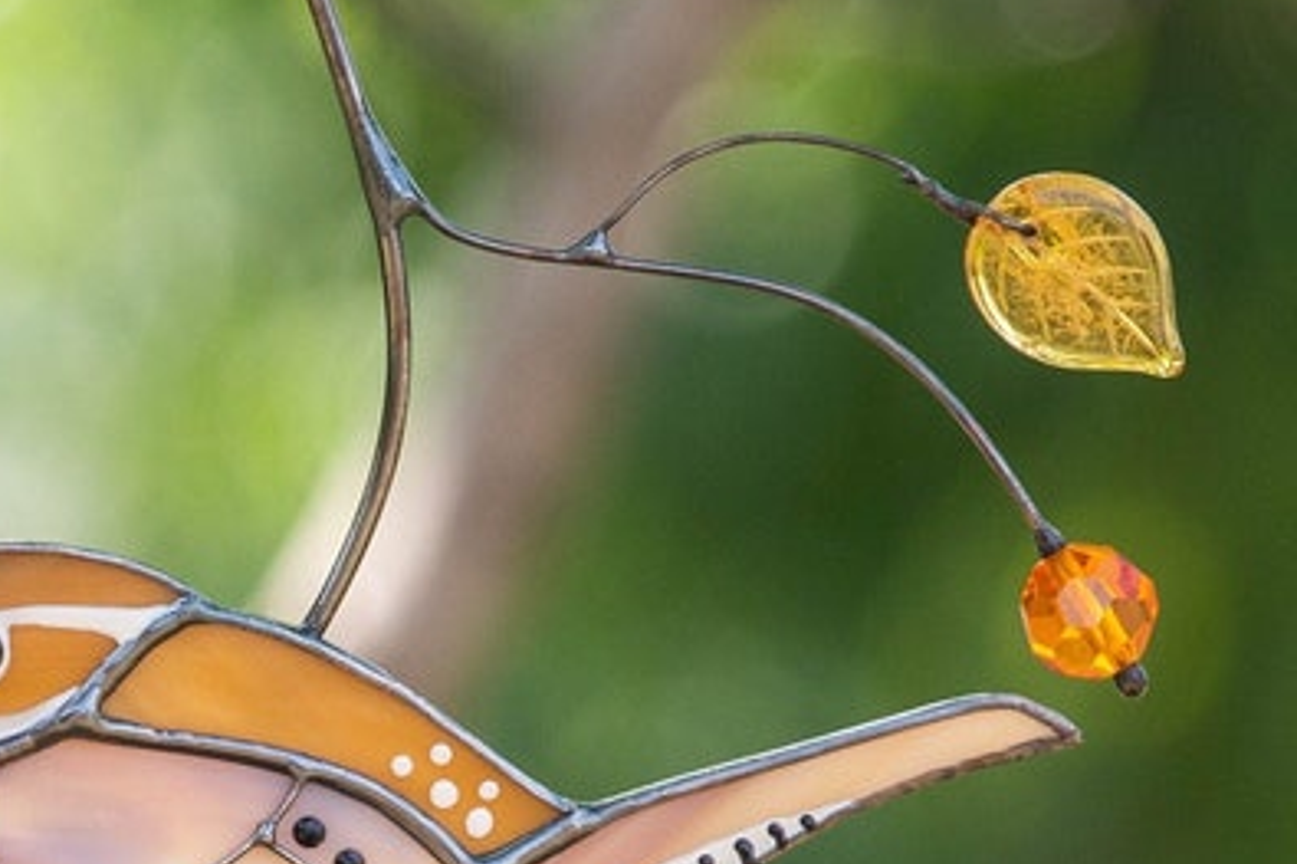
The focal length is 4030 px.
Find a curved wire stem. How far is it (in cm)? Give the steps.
Location: (786, 294)
Edges: (425, 208), (1055, 530)
Size in pixels = sqrt((1055 - 425)^2 + (530 - 208)^2) = 708 px
Physical size ≈ 5.8 cm
Depth = focal length * physical size / size in pixels = 4030 * 5.8 / 708 = 33.0 cm
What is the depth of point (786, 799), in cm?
34.0
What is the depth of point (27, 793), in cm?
33.7
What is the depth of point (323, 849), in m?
0.338
